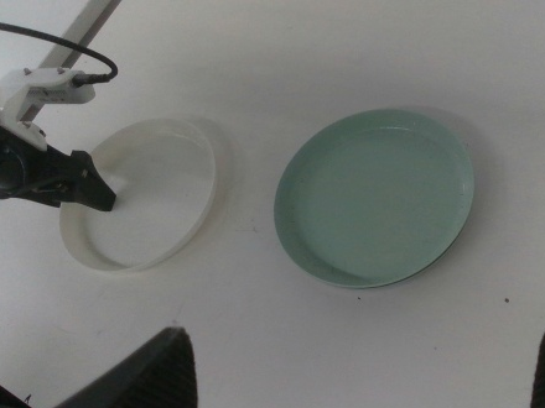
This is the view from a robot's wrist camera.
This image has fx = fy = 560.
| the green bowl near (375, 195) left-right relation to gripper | right |
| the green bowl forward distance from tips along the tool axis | 15.8 in |
